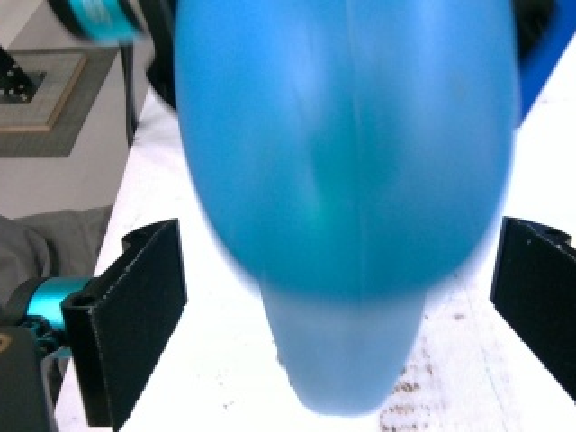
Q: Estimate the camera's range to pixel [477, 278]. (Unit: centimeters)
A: 29.6
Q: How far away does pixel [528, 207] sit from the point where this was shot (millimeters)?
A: 324
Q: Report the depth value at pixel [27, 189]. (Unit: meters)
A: 1.407
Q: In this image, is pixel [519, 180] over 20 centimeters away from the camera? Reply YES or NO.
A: YES
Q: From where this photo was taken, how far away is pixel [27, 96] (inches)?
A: 67.4
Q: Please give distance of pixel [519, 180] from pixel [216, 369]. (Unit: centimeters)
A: 29.7
